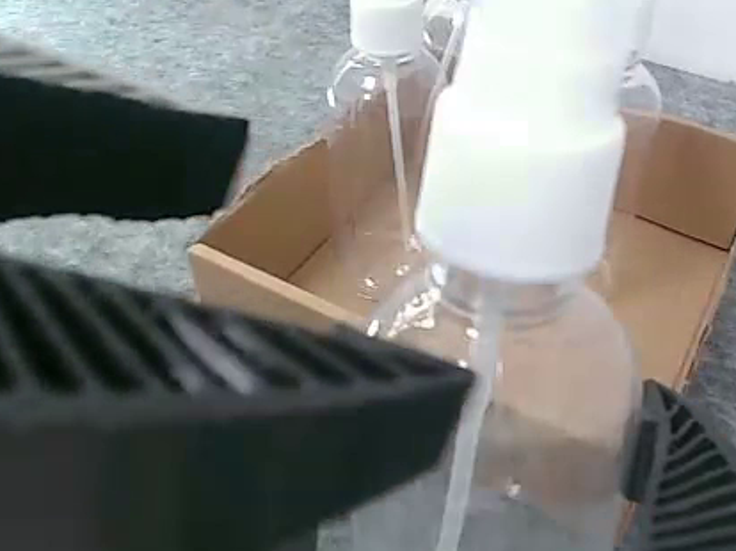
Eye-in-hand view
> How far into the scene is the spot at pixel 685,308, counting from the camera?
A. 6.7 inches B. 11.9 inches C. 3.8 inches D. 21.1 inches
B
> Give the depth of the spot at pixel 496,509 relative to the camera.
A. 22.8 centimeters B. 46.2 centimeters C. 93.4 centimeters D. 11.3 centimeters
D
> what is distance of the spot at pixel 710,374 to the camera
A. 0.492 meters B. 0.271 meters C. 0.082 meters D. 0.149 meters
B
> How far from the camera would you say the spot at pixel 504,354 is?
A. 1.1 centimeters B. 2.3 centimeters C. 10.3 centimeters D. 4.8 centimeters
C
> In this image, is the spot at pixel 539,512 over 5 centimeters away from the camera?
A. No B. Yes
B
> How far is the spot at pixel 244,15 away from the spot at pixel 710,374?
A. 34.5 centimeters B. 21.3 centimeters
A
